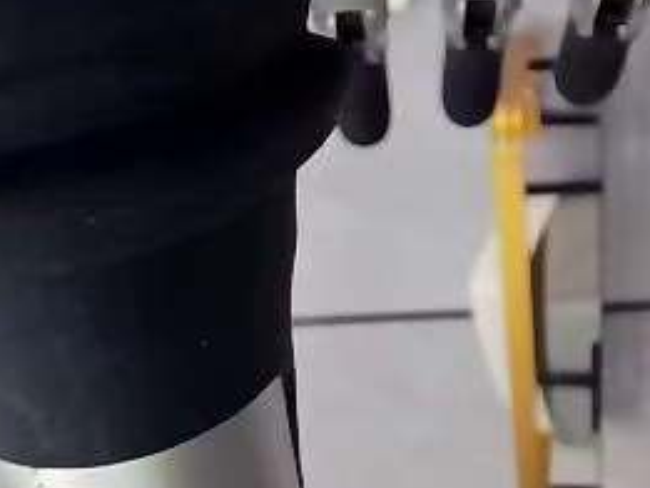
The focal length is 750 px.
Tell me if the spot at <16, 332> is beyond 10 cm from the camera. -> no
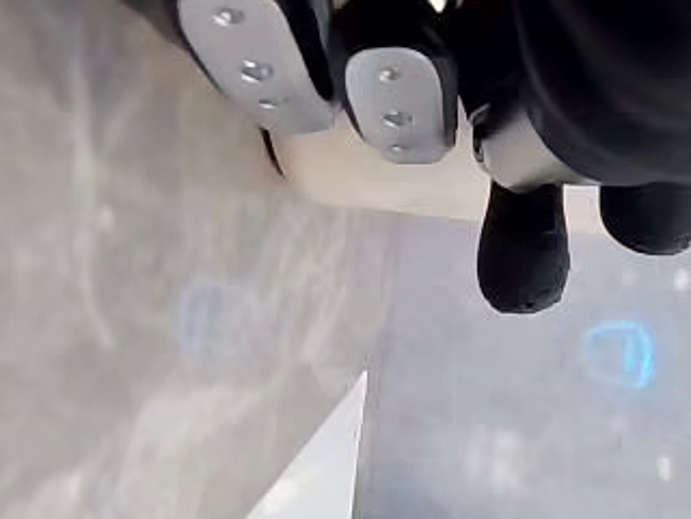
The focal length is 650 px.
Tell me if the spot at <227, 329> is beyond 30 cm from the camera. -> no
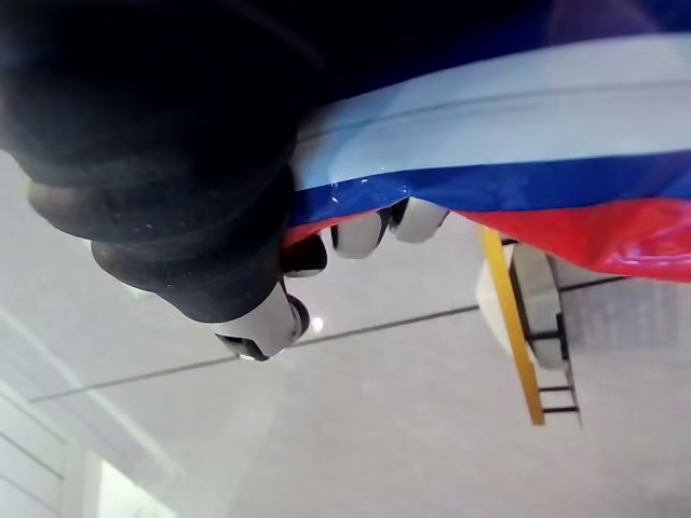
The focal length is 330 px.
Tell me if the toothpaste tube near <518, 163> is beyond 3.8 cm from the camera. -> yes
